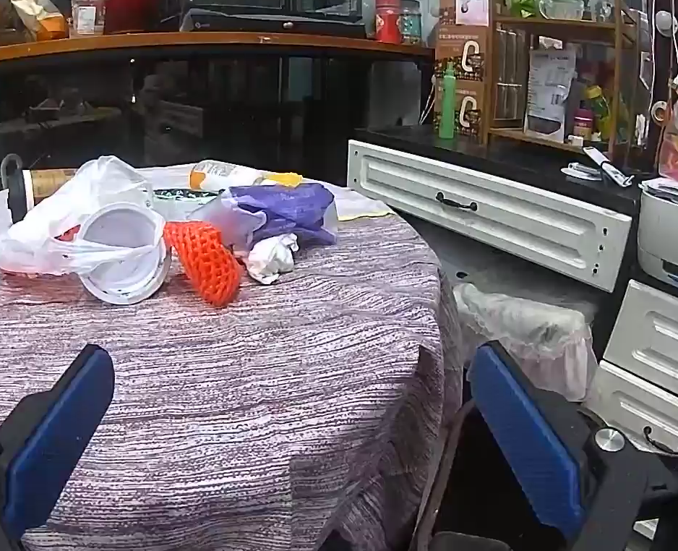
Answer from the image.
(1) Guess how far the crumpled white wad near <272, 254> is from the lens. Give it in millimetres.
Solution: I'd say 429mm.
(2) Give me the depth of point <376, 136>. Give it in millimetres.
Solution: 1145mm from the camera.
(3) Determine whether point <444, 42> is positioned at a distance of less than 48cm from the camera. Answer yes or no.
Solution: no
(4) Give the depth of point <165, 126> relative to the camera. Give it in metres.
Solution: That's 2.193m.
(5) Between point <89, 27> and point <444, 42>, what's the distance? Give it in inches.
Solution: Just about 37.8in.
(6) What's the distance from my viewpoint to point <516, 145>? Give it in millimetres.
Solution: I'd estimate 1046mm.
